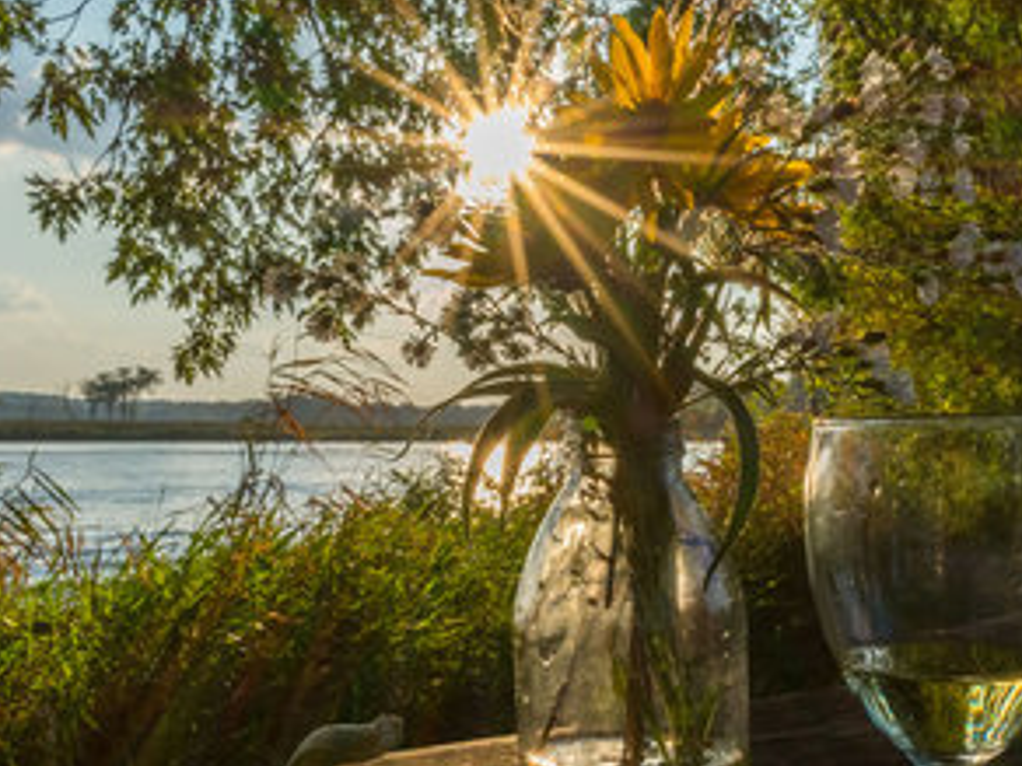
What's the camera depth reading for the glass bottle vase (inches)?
About 21 inches

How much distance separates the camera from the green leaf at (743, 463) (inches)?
About 20 inches

